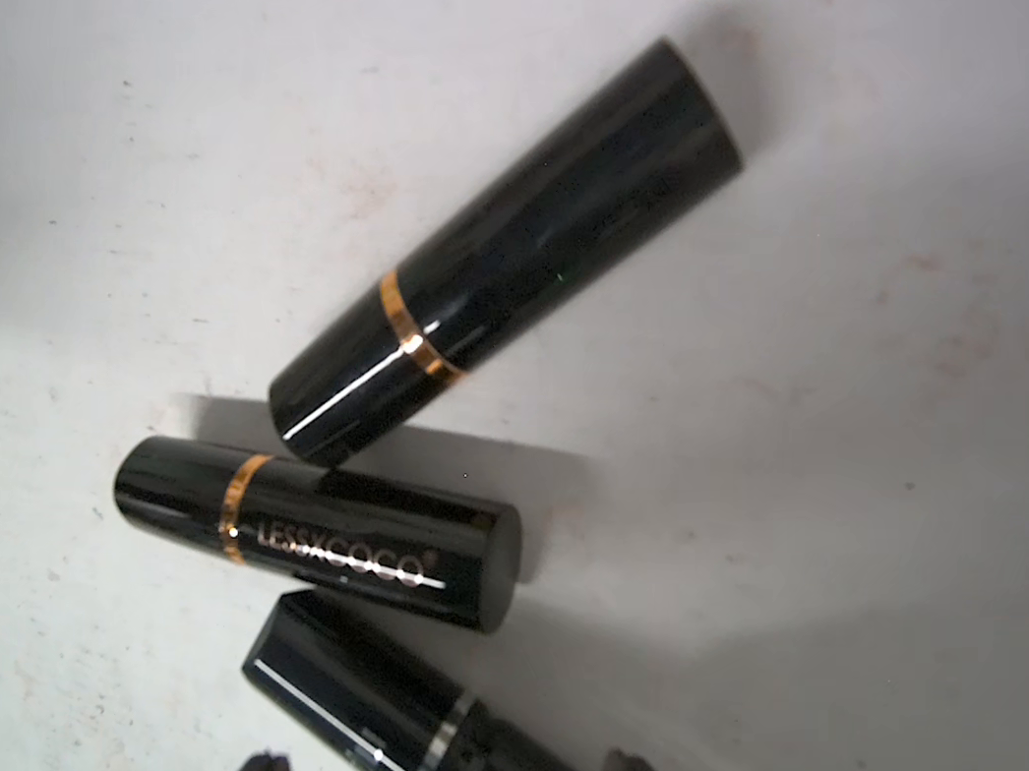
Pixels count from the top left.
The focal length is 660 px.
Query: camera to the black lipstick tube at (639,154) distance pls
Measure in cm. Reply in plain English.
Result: From the viewpoint of this photo, the black lipstick tube at (639,154) is 8 cm away.
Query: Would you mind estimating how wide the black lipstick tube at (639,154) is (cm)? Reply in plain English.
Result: The real-world width of the black lipstick tube at (639,154) is close to 2 cm.
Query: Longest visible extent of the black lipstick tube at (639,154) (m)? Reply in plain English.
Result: The object referred to as the black lipstick tube at (639,154) is roughly 0.08 m long.
